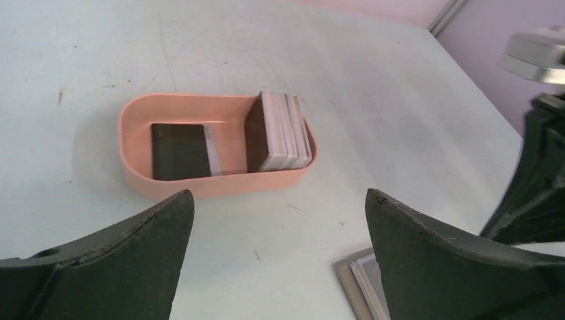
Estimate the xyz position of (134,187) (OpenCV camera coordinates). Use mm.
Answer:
(-127, 23, 249)

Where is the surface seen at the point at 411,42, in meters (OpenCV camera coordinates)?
(0.300, -0.272, 0.678)

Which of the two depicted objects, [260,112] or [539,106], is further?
[260,112]

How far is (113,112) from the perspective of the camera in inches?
11.90

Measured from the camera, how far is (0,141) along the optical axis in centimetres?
24.8

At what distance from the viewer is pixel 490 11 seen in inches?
27.08

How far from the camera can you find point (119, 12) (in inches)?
15.35

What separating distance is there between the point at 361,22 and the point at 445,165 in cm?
37.0

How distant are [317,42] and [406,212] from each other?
47.7 cm

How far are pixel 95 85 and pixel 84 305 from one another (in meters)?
0.31

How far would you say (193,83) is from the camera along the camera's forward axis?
0.36 m

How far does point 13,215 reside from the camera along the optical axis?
22.2 cm

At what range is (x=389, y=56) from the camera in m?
0.60

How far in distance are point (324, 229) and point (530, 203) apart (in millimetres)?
176

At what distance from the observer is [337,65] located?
50.5 cm

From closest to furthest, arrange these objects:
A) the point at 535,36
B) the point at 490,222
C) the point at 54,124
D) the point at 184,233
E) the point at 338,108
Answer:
the point at 184,233 < the point at 535,36 < the point at 490,222 < the point at 54,124 < the point at 338,108

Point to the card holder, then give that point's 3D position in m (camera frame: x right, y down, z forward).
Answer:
(217, 184), at (-0.058, 0.022, 0.263)

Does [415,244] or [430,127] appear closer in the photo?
[415,244]
